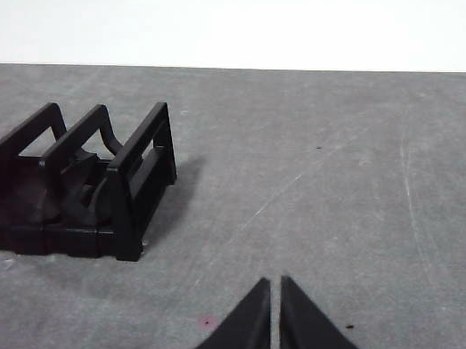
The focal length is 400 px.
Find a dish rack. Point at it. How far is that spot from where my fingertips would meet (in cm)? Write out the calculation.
Where the fingertips would meet: pixel (276, 291), depth ~ 12.3 cm
Dish rack: pixel (80, 182), depth ~ 34.0 cm
Ahead = object depth - fingertip depth = 34.0 - 12.3 = 21.7 cm
Right of the fingertips ~ -16.4 cm
Down from the fingertips ~ -4.0 cm
Total distance = sqrt(ahead**2 + right**2 + down**2) = sqrt(21.7**2 + (-16.4)**2 + (-4.0)**2) = 27.5 cm
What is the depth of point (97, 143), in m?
0.445
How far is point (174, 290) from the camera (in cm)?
27.2
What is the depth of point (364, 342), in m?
0.242
